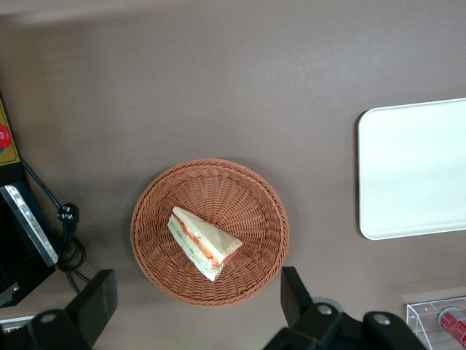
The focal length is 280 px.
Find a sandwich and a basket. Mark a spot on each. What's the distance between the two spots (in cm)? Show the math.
Sandwich: pixel (202, 243), depth ~ 47.6 cm
Basket: pixel (250, 197), depth ~ 54.6 cm
Gap across the image ~ 11.3 cm
Depth gap = 54.6 - 47.6 = 7.0 cm
Distance = sqrt(gap across the image**2 + depth gap**2) = sqrt(11.3**2 + 7.0**2) = 13.3 cm
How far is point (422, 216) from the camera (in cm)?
57.8
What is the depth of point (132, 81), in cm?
51.0
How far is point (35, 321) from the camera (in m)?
0.098
